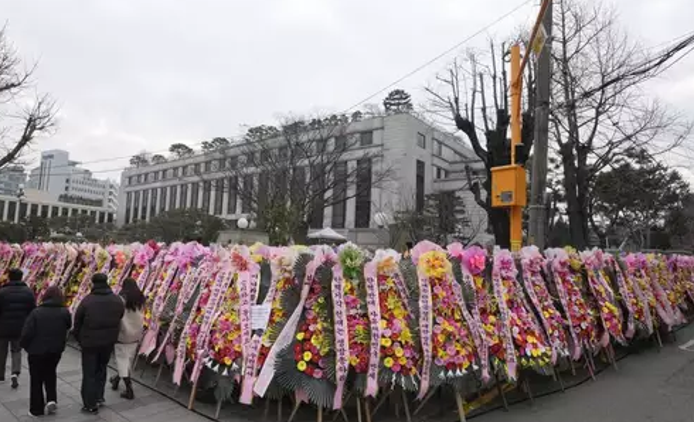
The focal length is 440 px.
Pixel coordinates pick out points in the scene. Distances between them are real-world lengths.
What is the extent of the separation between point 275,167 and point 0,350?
75.6ft

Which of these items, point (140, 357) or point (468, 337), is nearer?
point (468, 337)

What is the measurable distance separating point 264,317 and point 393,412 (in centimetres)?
174

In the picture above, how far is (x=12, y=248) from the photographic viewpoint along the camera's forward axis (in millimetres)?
12616

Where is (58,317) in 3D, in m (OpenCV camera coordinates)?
(-3.20, 1.19, 4.69)

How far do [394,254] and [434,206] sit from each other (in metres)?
29.6

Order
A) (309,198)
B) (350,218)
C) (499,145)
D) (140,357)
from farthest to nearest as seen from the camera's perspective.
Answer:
(350,218)
(309,198)
(499,145)
(140,357)

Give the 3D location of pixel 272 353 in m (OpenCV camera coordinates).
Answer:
(-0.73, 1.38, 4.21)

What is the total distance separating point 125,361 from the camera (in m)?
5.20

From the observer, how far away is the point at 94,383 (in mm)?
4706

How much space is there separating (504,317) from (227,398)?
124 inches

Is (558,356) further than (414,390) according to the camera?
Yes

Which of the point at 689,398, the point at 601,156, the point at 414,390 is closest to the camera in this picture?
the point at 414,390

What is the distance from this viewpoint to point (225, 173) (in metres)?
38.4

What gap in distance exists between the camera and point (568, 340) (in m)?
6.00

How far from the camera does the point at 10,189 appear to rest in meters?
50.6

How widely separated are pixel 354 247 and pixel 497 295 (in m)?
1.84

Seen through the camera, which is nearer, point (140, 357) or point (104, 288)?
point (104, 288)

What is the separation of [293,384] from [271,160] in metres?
25.6

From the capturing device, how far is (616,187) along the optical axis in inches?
902

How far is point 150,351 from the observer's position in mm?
5851

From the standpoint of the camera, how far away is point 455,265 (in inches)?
204

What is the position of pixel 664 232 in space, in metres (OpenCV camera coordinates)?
(25.50, 1.82, 36.81)
